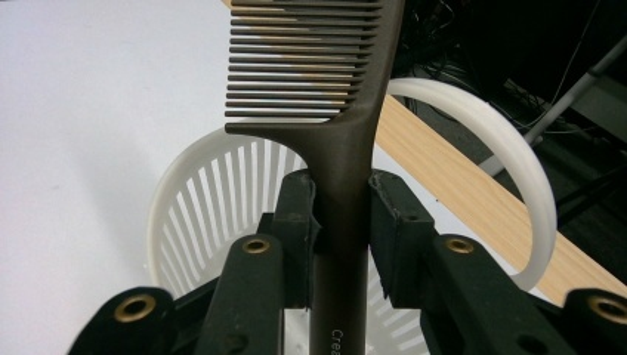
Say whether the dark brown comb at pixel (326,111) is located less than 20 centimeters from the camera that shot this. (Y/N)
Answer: Y.
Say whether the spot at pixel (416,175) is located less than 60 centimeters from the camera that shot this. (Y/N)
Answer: Y.
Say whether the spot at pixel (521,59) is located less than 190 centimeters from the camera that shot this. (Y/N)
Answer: Y.
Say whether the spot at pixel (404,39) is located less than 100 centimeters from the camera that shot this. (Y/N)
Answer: N.
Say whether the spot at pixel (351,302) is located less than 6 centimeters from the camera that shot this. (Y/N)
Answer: N.
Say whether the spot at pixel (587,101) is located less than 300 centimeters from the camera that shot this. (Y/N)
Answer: Y.
